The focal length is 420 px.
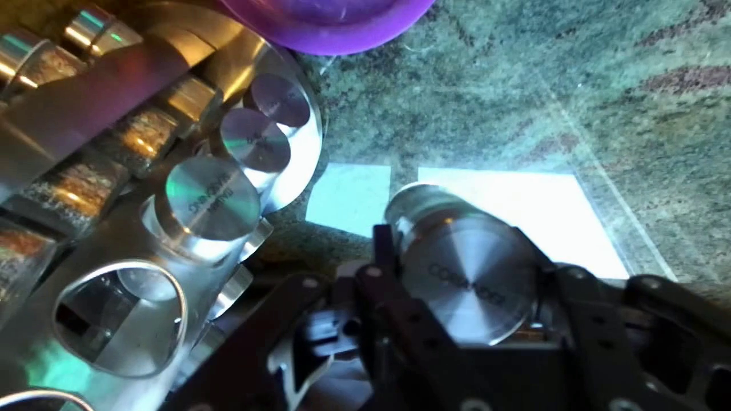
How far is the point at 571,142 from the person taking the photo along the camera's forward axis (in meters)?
0.360

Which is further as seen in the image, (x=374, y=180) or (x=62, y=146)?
(x=374, y=180)

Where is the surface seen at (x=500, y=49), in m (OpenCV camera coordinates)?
(0.100, -0.119, 0.318)

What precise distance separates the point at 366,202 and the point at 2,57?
0.937 ft

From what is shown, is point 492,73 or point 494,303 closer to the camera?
point 494,303

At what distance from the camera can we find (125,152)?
23.0 centimetres

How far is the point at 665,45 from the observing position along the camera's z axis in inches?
12.05

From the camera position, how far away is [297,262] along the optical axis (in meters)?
0.475

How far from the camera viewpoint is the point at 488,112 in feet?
1.145

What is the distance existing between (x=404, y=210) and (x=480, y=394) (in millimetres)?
103

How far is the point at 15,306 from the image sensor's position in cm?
16.1

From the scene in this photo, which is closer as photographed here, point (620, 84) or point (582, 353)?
point (582, 353)

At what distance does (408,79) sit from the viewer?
338mm

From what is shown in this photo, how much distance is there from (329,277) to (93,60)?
12.51 inches

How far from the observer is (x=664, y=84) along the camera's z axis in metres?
0.323

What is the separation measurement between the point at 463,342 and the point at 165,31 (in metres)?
0.295

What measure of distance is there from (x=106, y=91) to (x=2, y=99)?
0.047 m

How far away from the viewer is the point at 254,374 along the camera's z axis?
3.32 inches

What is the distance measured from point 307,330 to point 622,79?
1.072 ft

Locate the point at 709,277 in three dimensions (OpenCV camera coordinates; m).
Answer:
(0.361, 0.075, 0.444)

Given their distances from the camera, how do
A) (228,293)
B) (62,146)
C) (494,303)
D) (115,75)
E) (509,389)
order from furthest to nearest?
1. (228,293)
2. (115,75)
3. (62,146)
4. (494,303)
5. (509,389)

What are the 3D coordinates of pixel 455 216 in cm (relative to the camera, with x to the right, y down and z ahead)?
(2.9, 0.3, 13.9)

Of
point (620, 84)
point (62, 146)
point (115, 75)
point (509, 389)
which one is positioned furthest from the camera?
point (620, 84)
